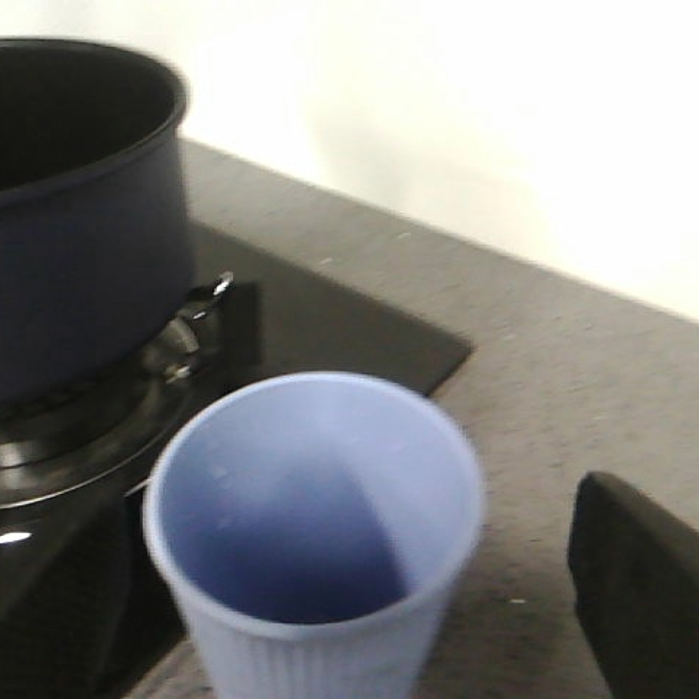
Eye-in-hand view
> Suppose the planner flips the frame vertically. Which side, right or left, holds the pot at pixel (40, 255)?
Left.
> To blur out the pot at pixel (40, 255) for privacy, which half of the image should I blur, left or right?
Left.
